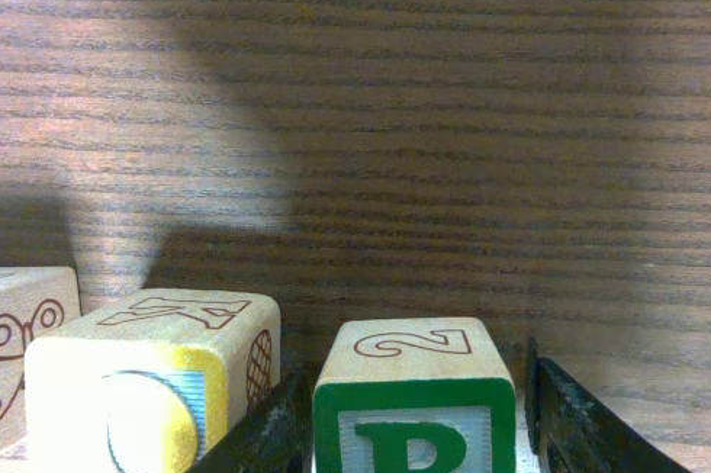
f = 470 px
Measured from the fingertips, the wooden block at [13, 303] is 2.9 in away.
